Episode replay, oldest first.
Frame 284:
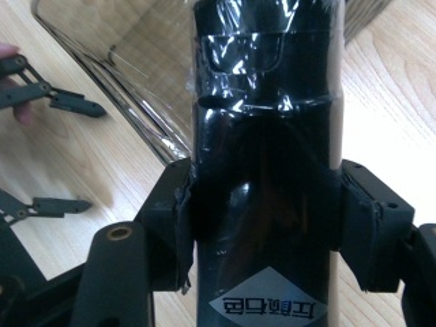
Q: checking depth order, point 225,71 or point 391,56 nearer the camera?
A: Checking point 225,71 against point 391,56, the one with less depth is point 225,71.
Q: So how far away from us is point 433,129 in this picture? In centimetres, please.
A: By my estimate, point 433,129 is 19.3 centimeters from the camera.
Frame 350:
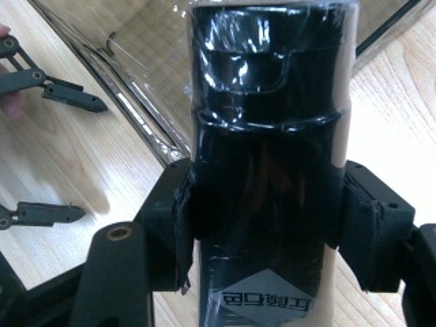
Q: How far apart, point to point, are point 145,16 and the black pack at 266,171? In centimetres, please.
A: A straight line from point 145,16 to the black pack at 266,171 would be 21.3 centimeters long.
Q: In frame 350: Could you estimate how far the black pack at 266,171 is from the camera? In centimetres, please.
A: The distance from the camera to the black pack at 266,171 comes out to 6.8 centimeters.
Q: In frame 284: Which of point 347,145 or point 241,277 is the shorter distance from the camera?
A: Of point 347,145 and point 241,277, nearest the camera position is point 241,277.
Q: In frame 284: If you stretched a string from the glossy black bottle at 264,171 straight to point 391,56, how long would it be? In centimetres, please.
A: Taking depth into account, the glossy black bottle at 264,171 and point 391,56 are 19.2 centimeters apart.
